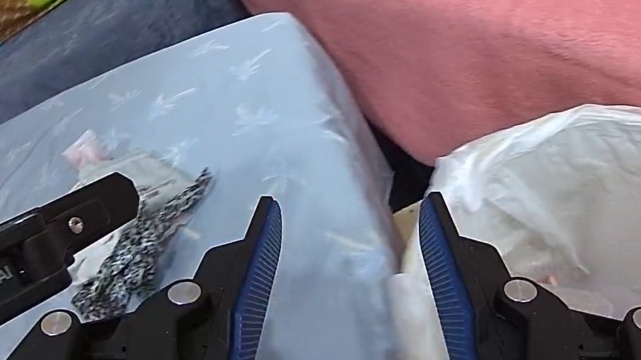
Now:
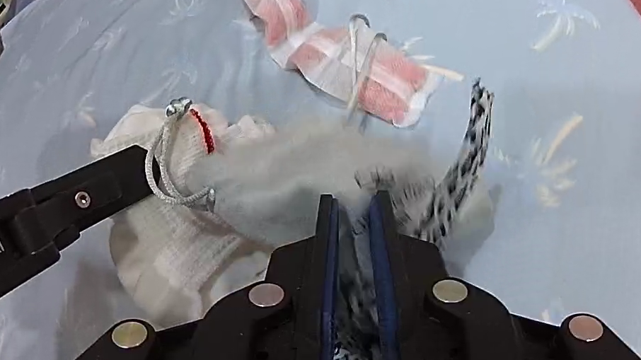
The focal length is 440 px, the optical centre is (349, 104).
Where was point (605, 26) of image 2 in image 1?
[311, 183]
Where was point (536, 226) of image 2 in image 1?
hidden
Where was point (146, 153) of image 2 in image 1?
hidden
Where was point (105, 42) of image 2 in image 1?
out of view
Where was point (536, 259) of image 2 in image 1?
hidden
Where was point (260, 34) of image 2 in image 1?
hidden
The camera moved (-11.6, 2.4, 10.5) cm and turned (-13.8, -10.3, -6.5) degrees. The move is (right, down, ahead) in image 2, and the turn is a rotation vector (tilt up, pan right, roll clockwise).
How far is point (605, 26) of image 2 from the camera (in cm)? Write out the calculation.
Same point in image 1: (311, 183)
Lens distortion: too large to triangulate
Estimated depth ≈ 21.4 cm
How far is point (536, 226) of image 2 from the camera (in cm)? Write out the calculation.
Same point in image 1: hidden, so can't triangulate
Estimated depth ≈ 16.2 cm
